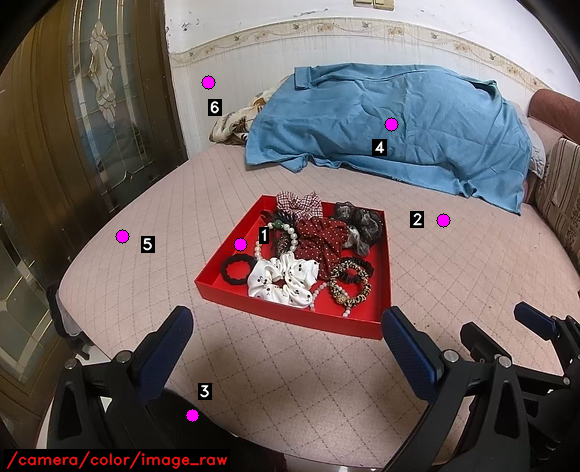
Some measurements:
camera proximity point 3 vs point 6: point 3
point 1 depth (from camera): 36.5 centimetres
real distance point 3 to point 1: 26.8 centimetres
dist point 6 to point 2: 121.3 centimetres
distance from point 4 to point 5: 76.6 centimetres
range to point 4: 51.8 centimetres
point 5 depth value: 42.2 centimetres
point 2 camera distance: 40.3 centimetres
